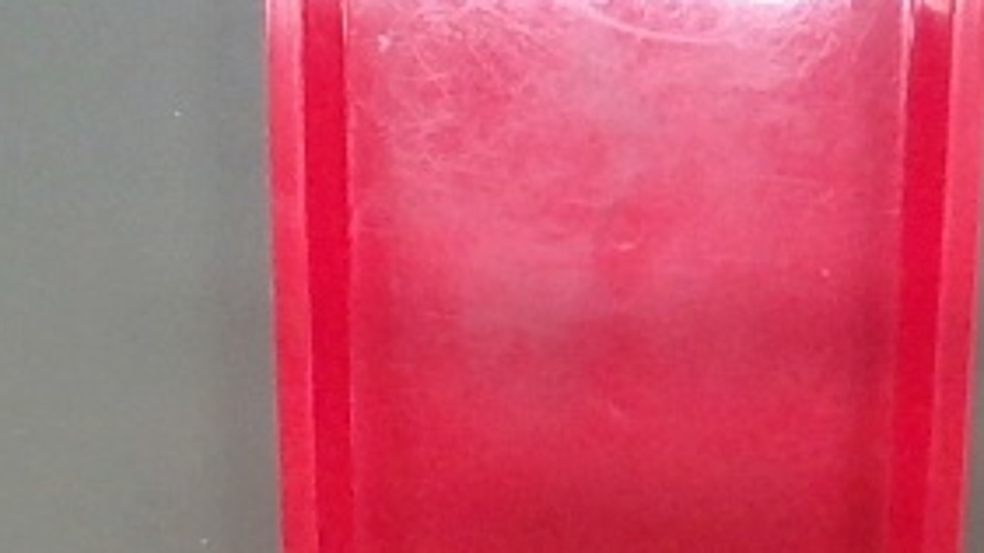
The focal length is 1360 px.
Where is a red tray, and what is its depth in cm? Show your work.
Pixel: (628, 124)
Edge pixels: (278, 290), (971, 290)
Size in the image = 971 - 278 = 693 px
Real size ~ 26.1 cm
Depth = focal length * real size / size in the image = 1360 * 26.1 / 693 = 51.2 cm
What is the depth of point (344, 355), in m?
0.544
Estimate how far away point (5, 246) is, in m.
0.548
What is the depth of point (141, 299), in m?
0.549
